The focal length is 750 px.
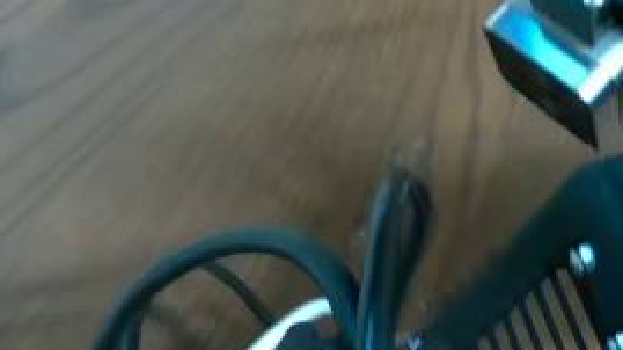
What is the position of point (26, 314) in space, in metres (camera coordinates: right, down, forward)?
(-0.125, 0.060, 0.346)

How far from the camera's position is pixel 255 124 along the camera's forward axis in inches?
16.74

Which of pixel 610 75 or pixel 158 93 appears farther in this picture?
pixel 158 93

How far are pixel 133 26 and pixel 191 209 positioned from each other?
0.15 meters

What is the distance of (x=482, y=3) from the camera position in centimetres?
50.9

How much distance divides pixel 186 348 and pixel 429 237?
12.9 centimetres

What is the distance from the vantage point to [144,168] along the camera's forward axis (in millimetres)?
401

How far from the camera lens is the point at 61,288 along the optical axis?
35.4cm

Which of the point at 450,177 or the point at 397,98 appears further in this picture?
the point at 397,98

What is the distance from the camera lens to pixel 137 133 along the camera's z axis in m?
0.42

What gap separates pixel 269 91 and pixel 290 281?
0.422ft

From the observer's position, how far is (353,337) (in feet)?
0.30

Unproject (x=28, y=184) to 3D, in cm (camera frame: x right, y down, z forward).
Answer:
(-14.1, 0.4, 39.0)

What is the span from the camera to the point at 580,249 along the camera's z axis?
0.550ft

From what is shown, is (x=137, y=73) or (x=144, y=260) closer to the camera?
(x=144, y=260)

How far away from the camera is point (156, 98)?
0.43 m
